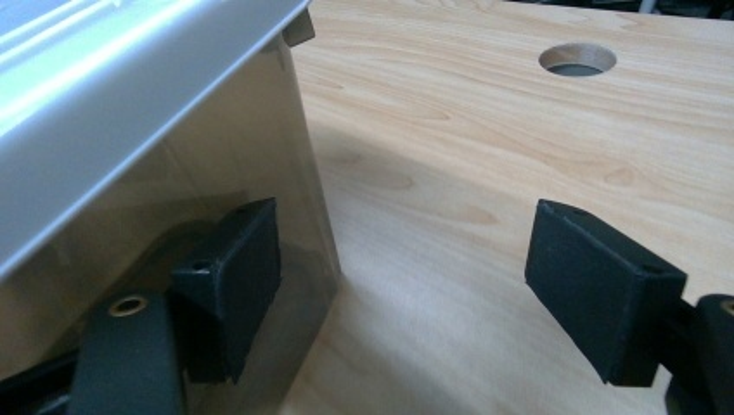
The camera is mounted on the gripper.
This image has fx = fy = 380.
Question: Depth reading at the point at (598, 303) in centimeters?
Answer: Roughly 7.6 centimeters.

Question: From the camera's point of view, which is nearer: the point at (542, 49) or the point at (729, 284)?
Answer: The point at (729, 284).

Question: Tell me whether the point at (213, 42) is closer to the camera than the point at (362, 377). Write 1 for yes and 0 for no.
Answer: 1

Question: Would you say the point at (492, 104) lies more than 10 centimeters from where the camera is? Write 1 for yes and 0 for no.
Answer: 1

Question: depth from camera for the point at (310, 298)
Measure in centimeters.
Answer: Roughly 15.9 centimeters.

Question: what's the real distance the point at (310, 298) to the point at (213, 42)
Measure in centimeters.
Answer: Roughly 11.5 centimeters.

